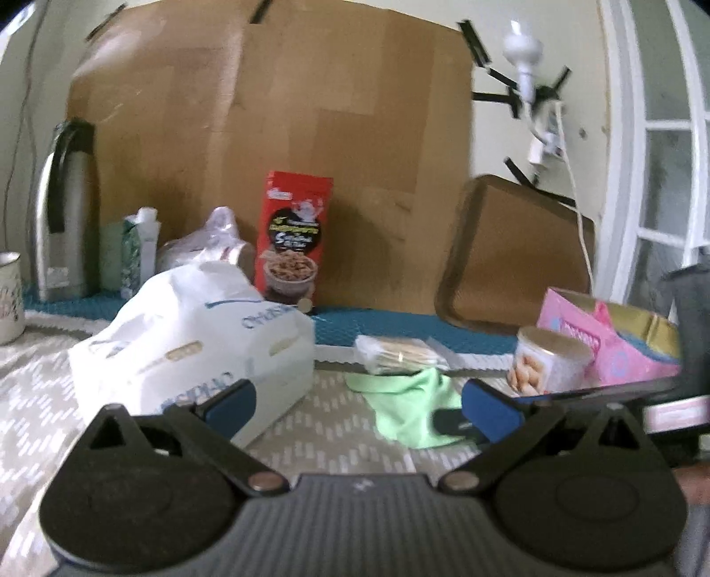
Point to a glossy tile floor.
Not in frame
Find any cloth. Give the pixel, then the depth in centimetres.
(407, 406), 23 cm
